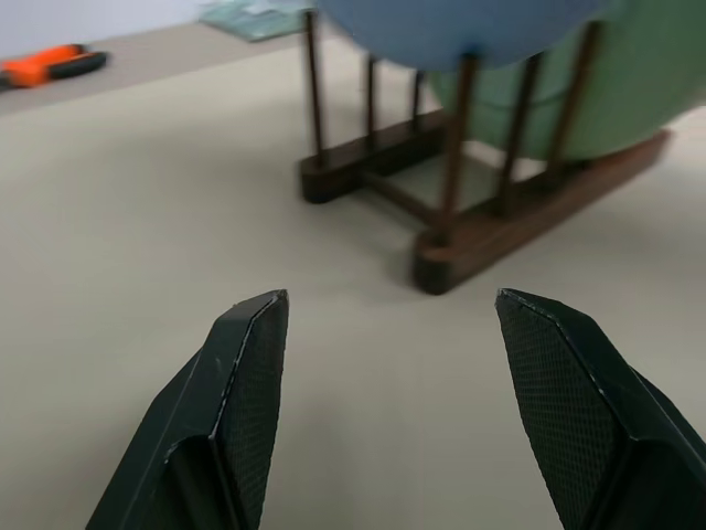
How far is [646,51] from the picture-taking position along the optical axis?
0.570 feet

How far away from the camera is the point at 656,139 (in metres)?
0.262

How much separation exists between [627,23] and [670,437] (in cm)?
17.6

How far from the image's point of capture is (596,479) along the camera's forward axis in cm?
6.4

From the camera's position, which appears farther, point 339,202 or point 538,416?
point 339,202

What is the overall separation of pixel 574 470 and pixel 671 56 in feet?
0.597

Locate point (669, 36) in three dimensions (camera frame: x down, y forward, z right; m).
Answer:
(-0.090, 0.168, 0.123)

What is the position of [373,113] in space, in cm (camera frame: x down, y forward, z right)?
(-8.8, 25.0, 1.2)

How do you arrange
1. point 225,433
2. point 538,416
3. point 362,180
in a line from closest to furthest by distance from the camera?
1. point 225,433
2. point 538,416
3. point 362,180

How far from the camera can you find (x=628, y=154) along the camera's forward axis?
25.1 centimetres

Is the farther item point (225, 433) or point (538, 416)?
point (538, 416)

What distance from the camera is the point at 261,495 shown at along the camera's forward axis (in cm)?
7.4

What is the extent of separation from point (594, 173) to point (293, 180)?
170mm

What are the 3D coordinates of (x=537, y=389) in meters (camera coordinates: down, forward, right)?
(0.023, 0.083, 0.035)

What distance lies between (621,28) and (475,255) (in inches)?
4.21

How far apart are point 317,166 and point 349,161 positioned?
0.063 ft

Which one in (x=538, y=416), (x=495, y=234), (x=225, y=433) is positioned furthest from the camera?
(x=495, y=234)

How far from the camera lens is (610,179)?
0.243 metres

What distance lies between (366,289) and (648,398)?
135 millimetres

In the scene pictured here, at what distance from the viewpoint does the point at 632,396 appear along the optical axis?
63 millimetres

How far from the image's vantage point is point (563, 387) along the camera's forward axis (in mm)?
73

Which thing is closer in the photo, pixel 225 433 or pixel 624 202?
pixel 225 433

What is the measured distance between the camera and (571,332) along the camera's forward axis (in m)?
0.074
